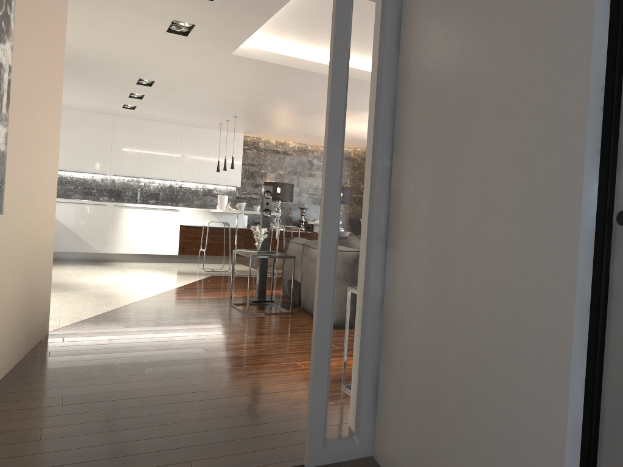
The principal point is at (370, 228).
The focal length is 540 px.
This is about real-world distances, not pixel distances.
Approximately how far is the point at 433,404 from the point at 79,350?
8.85 feet

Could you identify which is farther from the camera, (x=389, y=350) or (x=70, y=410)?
(x=70, y=410)

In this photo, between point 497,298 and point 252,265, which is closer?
point 497,298

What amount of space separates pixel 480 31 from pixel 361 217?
2.77 ft

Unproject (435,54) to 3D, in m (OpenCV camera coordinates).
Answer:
(0.22, -0.58, 1.79)

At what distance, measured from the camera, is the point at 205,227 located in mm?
9708

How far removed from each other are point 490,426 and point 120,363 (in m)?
2.56

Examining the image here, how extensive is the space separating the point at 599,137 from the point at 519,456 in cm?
74

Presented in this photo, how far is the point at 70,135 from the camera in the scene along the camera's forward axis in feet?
29.2

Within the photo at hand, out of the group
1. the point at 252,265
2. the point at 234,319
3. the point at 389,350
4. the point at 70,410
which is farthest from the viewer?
the point at 252,265

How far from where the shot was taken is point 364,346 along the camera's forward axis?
210cm

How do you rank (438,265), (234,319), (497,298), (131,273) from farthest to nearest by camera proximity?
(131,273) > (234,319) > (438,265) > (497,298)

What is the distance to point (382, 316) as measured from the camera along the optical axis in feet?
6.92

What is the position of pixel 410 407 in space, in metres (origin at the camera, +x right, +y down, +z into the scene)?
(0.14, 0.61, 1.82)

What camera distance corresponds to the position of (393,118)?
2.12 metres

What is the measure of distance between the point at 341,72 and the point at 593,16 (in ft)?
3.55

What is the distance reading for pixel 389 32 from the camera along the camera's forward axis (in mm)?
2097

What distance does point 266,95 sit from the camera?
22.7ft

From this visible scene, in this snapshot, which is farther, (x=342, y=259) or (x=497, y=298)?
(x=342, y=259)

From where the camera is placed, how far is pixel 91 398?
2.57 metres

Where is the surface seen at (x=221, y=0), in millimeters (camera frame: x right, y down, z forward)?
(-1095, -1682, 3949)

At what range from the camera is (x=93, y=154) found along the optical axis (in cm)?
909

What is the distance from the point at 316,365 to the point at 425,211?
0.72 m
